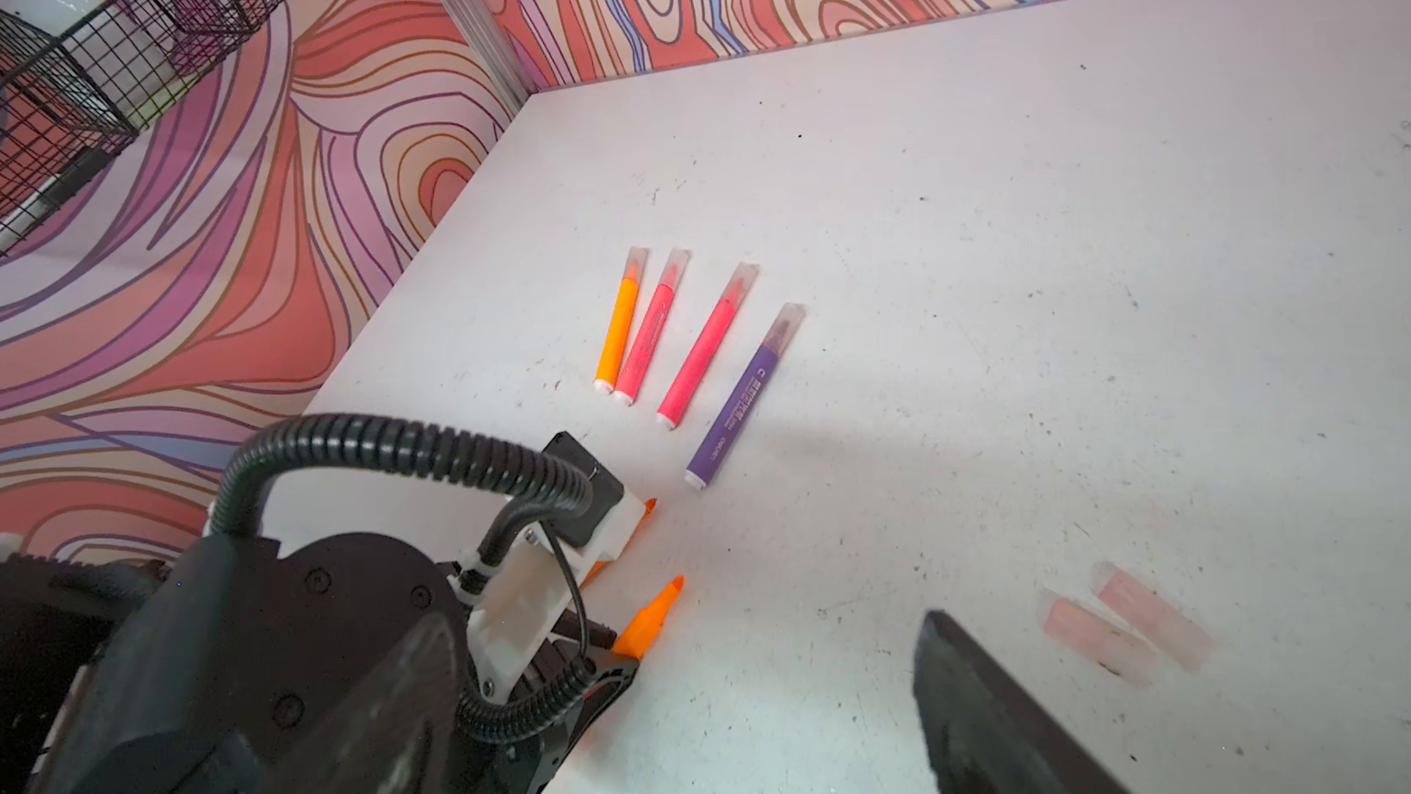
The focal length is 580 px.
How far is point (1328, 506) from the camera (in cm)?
24.7
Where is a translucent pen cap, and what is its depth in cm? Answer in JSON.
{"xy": [790, 314], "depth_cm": 41.4}
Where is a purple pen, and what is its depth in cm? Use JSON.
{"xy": [727, 426], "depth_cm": 37.8}
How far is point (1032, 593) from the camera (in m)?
0.269
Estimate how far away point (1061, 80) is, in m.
0.451
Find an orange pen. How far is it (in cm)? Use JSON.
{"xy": [635, 254], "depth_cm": 51.7}
